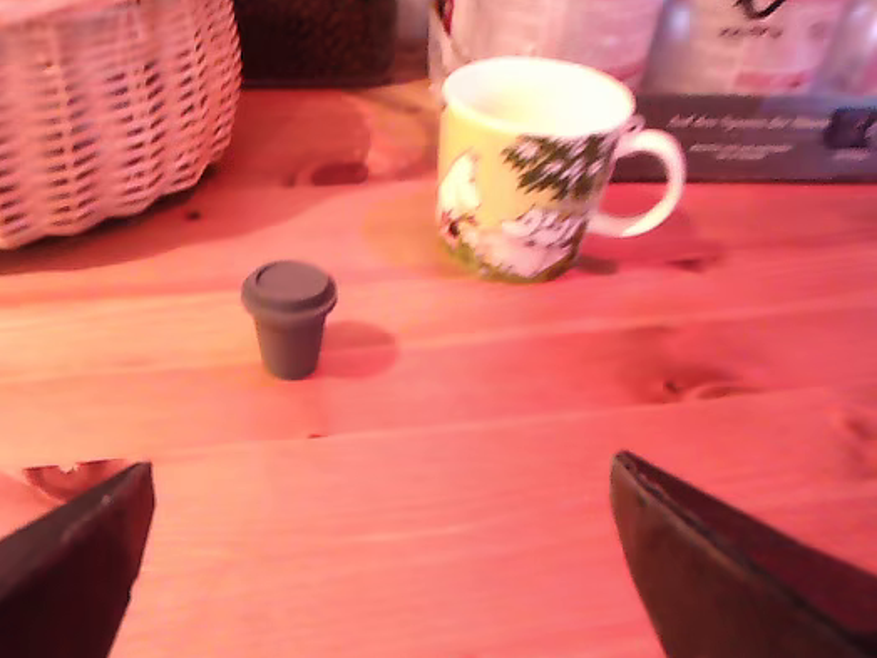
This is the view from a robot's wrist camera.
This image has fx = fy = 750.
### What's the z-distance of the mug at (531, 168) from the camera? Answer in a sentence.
The depth of the mug at (531, 168) is 31.3 cm.

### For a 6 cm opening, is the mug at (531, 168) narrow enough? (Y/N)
N

